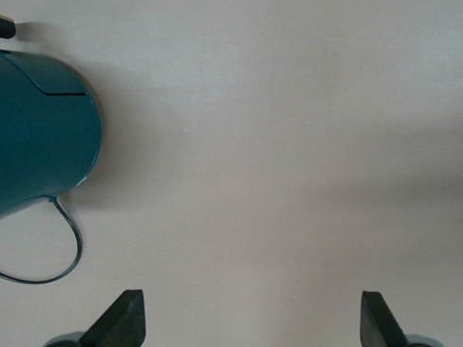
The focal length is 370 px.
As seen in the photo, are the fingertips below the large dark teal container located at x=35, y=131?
yes
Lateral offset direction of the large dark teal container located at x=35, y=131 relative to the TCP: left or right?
left
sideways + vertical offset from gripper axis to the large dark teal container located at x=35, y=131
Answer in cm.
left by 28.5; up by 9.2
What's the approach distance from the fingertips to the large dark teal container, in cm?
29.3
